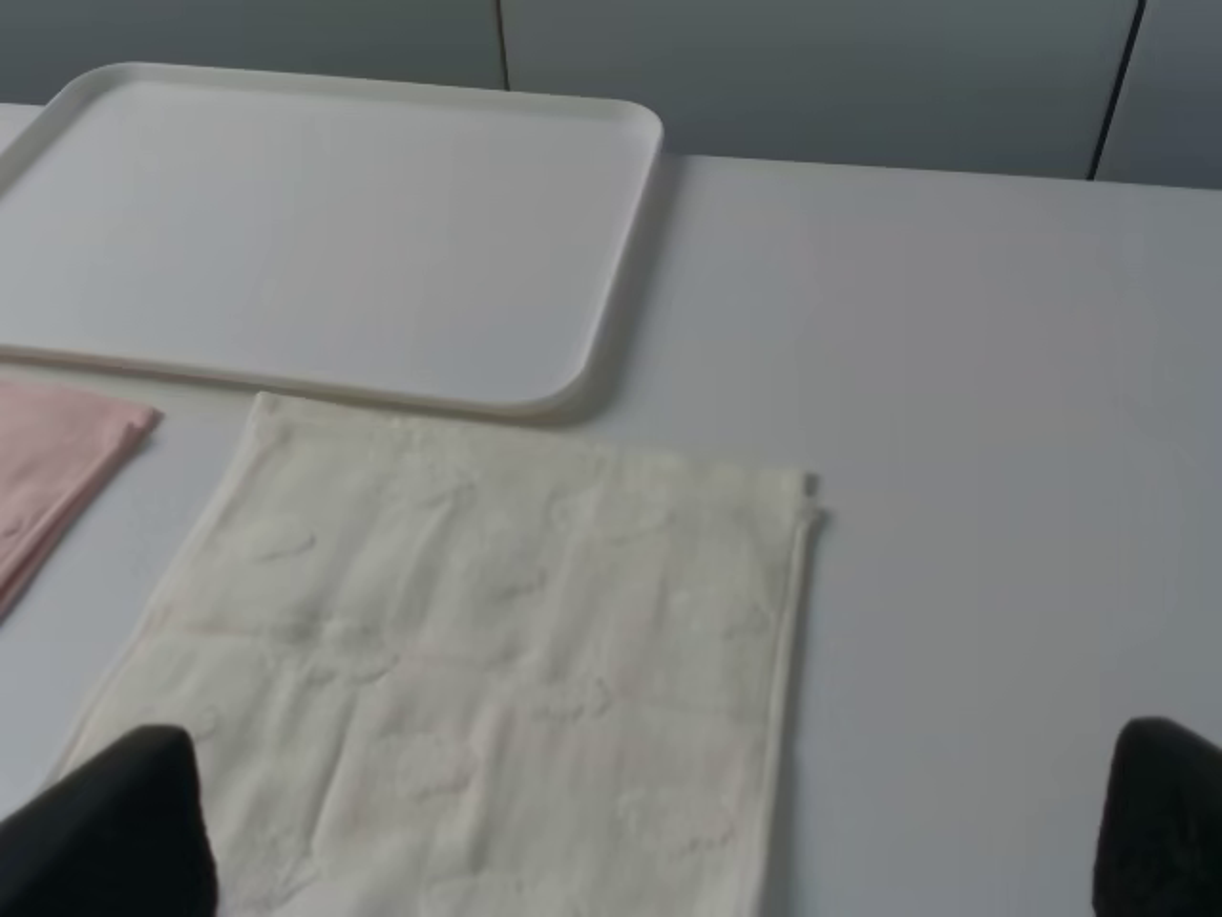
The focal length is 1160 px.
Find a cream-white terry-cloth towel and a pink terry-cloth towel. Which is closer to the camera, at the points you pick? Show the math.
Cream-white terry-cloth towel: pixel (499, 650), depth ~ 45.2 cm
Pink terry-cloth towel: pixel (48, 469), depth ~ 52.6 cm
Depths: 45.2 < 52.6
Closer: cream-white terry-cloth towel
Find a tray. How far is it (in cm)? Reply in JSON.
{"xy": [323, 232], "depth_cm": 64.3}
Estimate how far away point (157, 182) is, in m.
0.676
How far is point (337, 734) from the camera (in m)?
0.429
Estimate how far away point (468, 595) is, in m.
0.470
